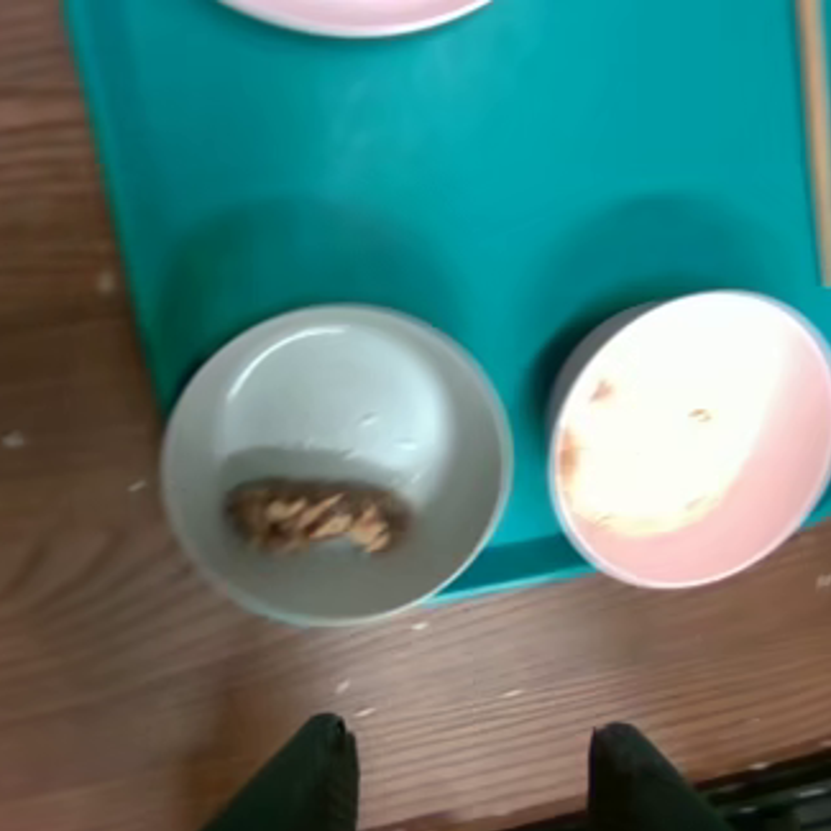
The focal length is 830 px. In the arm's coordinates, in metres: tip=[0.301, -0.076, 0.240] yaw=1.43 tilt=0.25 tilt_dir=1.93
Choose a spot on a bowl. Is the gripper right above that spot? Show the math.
Bowl: at (338, 397)
Going straight down, the gripper lands at: (337, 347)
Gap right in the picture ≈ 0.000 m
Gap up in the picture ≈ -0.020 m
Picture right, in the arm's axes = (cos(yaw), sin(yaw)) = (cos(1.43), sin(1.43)) = (0.140, 0.990)
Picture up, in the arm's axes = (-sin(yaw), cos(yaw)) = (-0.990, 0.140)
Move = gap right × picture right + gap up × picture up = 0.000 × (0.140, 0.990) + (-0.020) × (-0.990, 0.140) = (0.020, -0.003) m
Goal = tip + move = (0.301, -0.076) + (0.020, -0.003) = (0.321, -0.079) m
Distance to move = √(0.020² + (-0.003)²) = 0.02022 m
Lined up (within 0.02 m)? 0.02022 ≥ 0.02, so no
